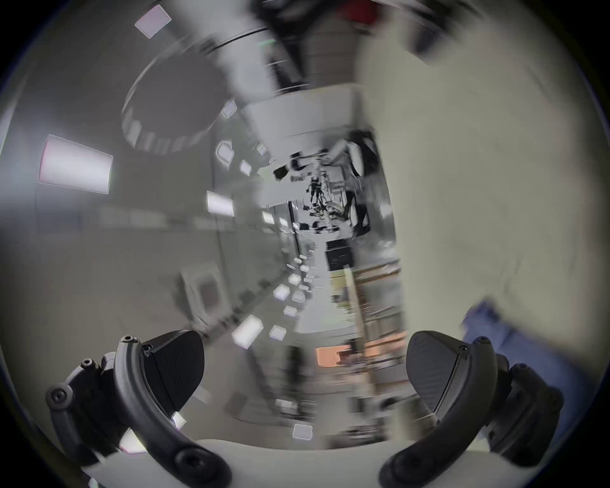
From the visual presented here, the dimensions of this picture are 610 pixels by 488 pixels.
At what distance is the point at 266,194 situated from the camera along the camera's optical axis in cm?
606.3

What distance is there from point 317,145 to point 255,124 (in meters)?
1.441

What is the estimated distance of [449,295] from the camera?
519mm

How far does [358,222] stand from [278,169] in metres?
2.009

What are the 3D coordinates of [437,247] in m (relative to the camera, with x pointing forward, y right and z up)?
(0.565, 0.495, -0.010)

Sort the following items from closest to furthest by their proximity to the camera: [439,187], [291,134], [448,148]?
[448,148] → [439,187] → [291,134]

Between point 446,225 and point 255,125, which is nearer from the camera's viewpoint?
point 446,225

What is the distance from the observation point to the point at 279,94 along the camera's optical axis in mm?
2017

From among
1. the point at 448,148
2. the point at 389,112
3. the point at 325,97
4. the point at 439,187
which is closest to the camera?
the point at 448,148

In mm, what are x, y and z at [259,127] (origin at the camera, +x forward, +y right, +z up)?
(2622, -785, 2012)

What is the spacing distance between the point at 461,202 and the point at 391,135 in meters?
0.487

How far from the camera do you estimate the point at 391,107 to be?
1.808ft

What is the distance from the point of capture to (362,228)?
146.92 inches

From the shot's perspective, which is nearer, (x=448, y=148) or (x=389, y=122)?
(x=448, y=148)

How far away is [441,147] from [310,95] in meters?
2.674

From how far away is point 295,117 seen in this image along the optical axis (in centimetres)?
255.4

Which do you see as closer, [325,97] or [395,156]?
[395,156]

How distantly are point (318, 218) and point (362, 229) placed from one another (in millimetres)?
1000

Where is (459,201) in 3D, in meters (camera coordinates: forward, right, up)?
(0.374, 0.428, 0.120)

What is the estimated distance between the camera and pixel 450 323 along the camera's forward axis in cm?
51.7

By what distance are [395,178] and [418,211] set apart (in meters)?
0.247

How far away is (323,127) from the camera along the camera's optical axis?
2.915 meters

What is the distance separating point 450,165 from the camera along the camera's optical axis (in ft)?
1.191
